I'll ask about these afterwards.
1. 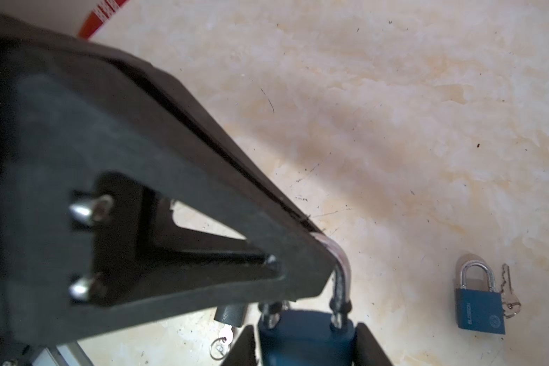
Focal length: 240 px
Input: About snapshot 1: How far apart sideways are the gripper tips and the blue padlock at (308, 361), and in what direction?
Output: 0.003 m to the right
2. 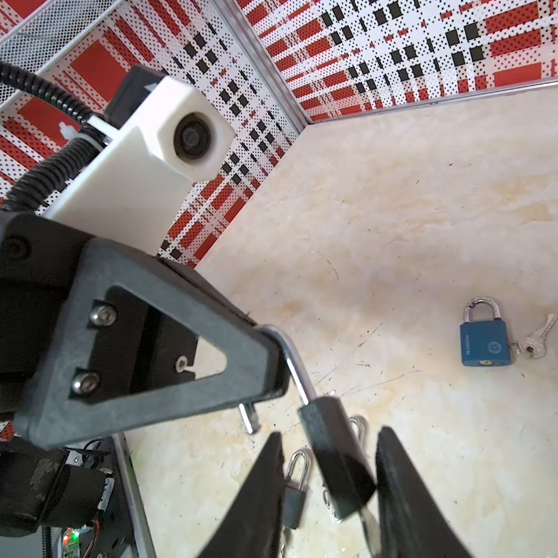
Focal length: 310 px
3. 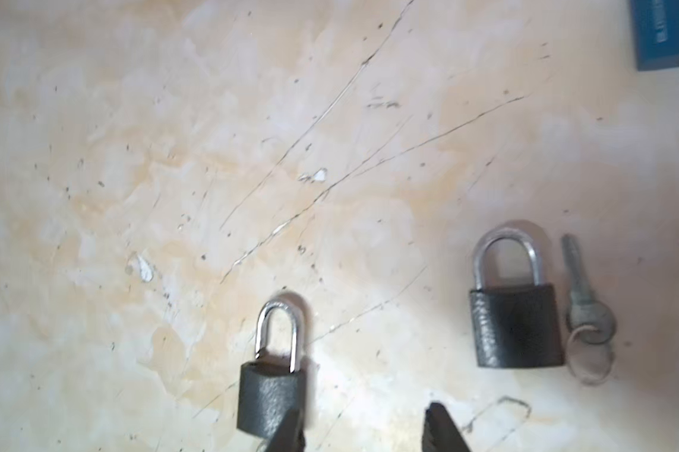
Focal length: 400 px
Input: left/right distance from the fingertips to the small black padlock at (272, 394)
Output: 0.038 m to the left
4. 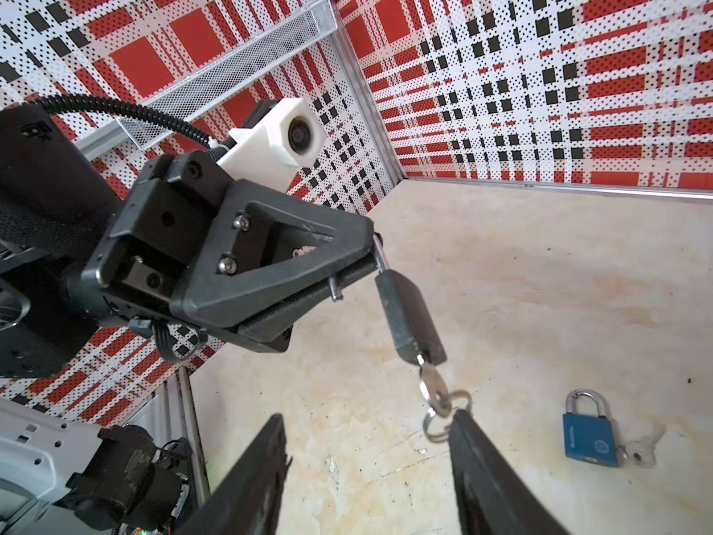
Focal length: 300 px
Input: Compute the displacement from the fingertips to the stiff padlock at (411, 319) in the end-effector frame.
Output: 0.017 m to the right, 0.027 m up and 0.019 m forward
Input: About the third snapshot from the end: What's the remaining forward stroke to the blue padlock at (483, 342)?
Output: 0.153 m
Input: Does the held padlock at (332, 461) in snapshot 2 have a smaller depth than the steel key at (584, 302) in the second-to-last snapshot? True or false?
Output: True
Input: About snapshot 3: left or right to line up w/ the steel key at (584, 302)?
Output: Right
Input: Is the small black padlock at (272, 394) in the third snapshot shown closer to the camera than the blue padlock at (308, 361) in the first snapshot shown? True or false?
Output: False
